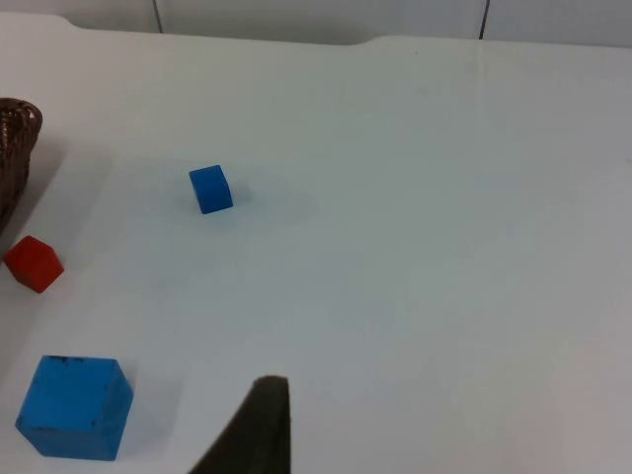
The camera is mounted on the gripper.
[request] Checking: how far is pixel 529,121 from my camera right now?
Options: 96.5 centimeters | 61.6 centimeters | 39.3 centimeters
[reply] 61.6 centimeters
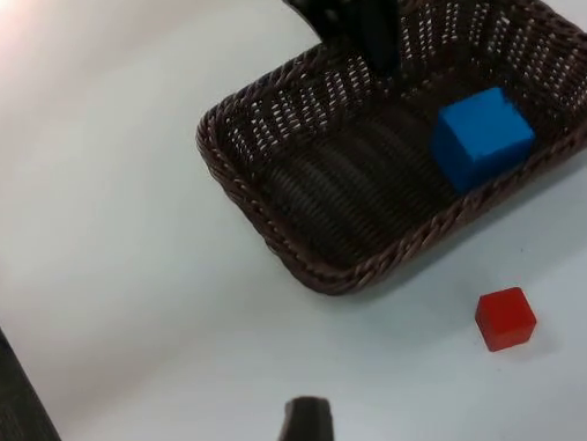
[request] Checking: how far is pixel 524,353 from my camera right now?
Options: 97.3 centimeters | 198.2 centimeters | 47.8 centimeters
[reply] 47.8 centimeters
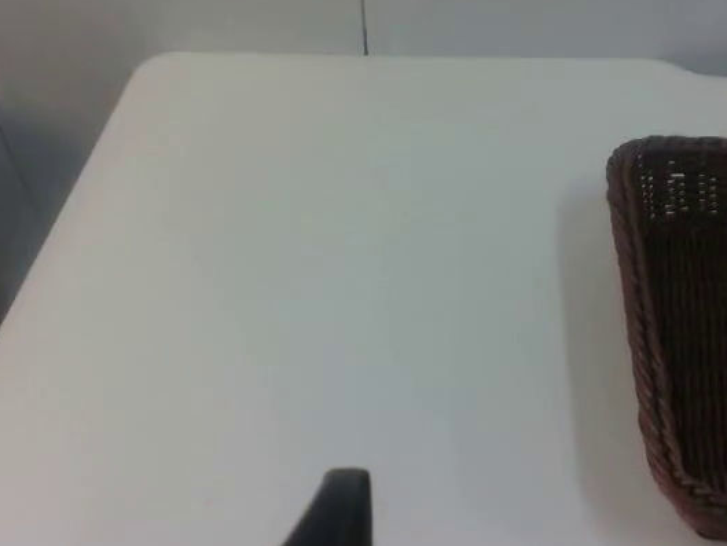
[request] Checking: how far is pixel 415,374 from my camera right now?
Options: 52.9 centimeters | 91.9 centimeters
[reply] 52.9 centimeters
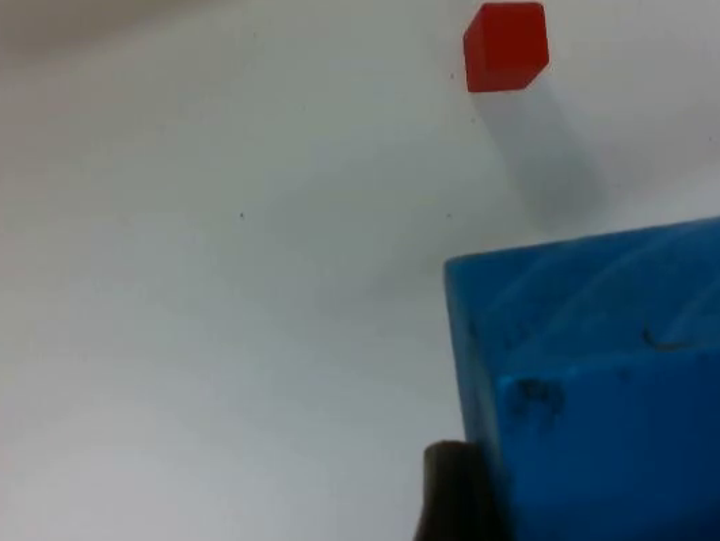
[request] Checking: how far is pixel 288,385 from my camera right now?
Options: 34.6 centimeters | 74.2 centimeters
[reply] 34.6 centimeters
